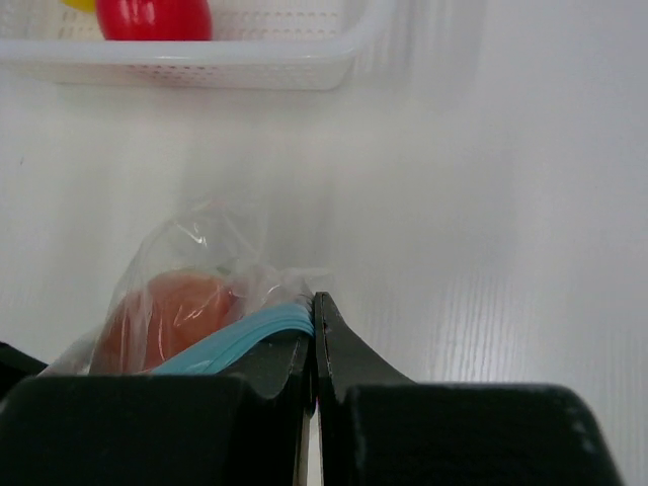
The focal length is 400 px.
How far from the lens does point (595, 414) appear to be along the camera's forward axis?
25.9 cm

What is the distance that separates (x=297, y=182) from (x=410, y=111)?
0.104 meters

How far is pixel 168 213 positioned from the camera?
0.321 meters

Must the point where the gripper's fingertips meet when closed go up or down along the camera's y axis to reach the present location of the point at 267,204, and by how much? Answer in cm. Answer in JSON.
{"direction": "up", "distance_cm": 5.3}

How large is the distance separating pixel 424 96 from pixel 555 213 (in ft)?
0.425

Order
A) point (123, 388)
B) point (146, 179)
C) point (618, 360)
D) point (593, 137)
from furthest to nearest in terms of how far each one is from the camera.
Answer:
point (146, 179), point (593, 137), point (618, 360), point (123, 388)

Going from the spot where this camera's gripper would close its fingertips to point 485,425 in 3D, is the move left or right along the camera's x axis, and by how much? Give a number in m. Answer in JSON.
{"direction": "right", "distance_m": 0.017}

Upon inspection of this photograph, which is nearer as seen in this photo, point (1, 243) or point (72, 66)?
point (72, 66)

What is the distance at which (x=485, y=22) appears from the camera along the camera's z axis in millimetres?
309

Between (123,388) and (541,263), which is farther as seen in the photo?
(541,263)

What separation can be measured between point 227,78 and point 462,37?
0.186 meters

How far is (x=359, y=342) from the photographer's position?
0.318 feet

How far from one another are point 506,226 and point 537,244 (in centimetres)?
2.4

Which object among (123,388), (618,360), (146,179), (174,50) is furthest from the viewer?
(146,179)

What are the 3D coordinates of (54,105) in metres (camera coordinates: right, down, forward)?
(-0.241, -0.126, 0.351)

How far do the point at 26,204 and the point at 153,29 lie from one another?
0.195m

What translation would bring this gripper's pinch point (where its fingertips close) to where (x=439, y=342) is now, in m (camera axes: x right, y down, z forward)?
(0.085, 0.048, 0.130)

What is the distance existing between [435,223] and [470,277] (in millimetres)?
46

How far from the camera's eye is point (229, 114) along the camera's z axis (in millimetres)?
326

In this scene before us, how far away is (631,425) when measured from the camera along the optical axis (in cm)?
25.6

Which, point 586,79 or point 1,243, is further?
point 1,243

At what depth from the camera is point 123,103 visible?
1.121 feet

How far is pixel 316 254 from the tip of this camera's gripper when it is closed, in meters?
0.151

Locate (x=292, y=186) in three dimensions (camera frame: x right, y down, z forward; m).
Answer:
(-0.025, -0.046, 0.310)

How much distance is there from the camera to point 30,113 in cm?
35.3

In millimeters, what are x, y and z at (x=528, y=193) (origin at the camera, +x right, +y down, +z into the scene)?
(148, -38, 286)

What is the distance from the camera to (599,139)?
0.285 m
